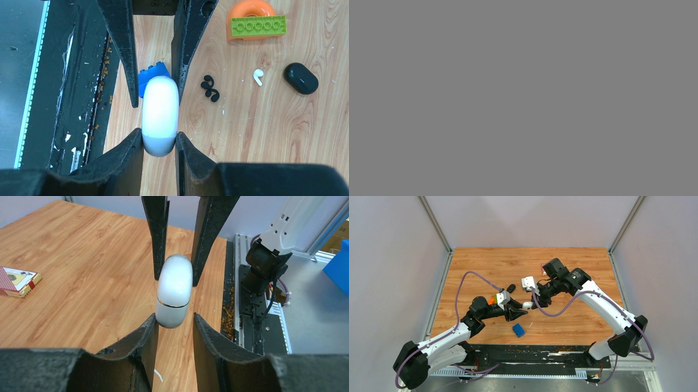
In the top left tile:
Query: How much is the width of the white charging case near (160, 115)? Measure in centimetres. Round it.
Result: 2
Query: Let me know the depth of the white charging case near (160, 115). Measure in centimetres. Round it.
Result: 12
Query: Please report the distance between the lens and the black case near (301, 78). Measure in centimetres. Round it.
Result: 36
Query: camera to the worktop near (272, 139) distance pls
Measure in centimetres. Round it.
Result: 39
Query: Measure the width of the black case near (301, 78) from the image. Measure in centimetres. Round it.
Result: 4
